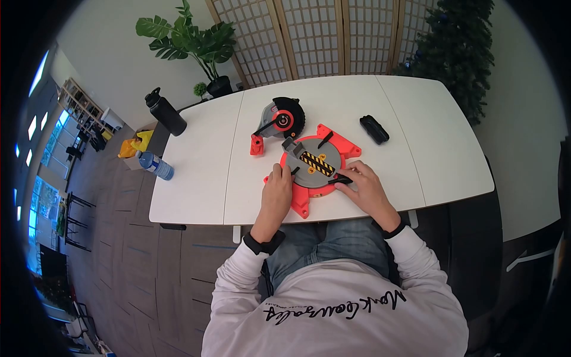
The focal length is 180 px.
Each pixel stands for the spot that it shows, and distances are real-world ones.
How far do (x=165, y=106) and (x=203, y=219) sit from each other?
543 millimetres

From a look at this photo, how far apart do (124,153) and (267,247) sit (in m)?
2.288

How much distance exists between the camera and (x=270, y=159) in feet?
1.936

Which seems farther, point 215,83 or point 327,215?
point 215,83

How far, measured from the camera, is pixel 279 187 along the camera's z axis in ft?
1.383

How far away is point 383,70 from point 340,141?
1307 millimetres

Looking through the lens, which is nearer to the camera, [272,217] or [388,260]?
[272,217]

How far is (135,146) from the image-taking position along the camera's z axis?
137.9cm

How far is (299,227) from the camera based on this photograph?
0.629 m

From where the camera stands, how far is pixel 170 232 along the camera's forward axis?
1.441 metres

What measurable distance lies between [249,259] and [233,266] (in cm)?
4.7

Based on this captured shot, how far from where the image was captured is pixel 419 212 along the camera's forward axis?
3.819 ft

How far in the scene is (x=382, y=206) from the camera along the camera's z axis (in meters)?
0.370

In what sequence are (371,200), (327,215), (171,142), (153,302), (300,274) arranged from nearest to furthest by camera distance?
(371,200)
(300,274)
(327,215)
(171,142)
(153,302)

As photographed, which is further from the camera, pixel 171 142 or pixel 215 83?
pixel 215 83

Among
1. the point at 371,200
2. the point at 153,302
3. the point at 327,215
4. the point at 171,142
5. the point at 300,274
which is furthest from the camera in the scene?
the point at 153,302

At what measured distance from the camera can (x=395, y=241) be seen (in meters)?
0.363

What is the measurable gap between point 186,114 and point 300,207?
81.0 cm

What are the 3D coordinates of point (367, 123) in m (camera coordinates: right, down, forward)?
(0.245, -0.198, 0.558)

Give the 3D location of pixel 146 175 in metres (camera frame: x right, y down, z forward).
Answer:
(-1.873, -0.084, 1.768)

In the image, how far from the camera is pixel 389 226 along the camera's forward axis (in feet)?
1.197

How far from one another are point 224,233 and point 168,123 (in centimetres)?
97.3

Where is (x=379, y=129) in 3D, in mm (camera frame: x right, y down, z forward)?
(276, -170, 533)
